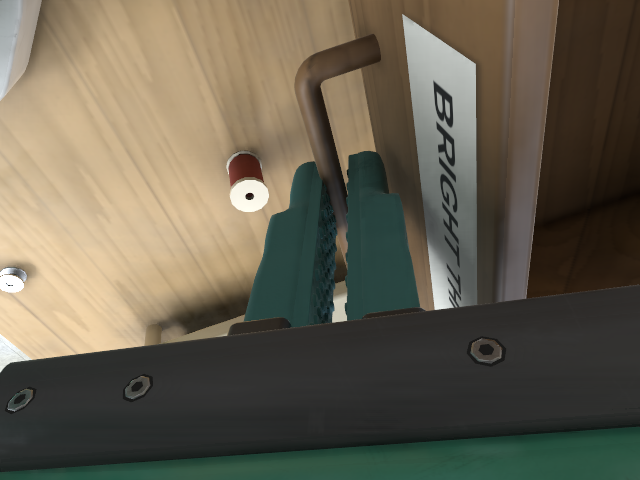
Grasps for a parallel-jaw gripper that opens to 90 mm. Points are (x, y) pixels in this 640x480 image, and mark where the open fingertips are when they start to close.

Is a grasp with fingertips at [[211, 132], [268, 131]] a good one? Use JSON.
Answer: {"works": false, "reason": "misses"}

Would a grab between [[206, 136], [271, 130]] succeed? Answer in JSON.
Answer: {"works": false, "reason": "misses"}

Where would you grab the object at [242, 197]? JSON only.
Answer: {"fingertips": [[214, 180], [276, 170]]}

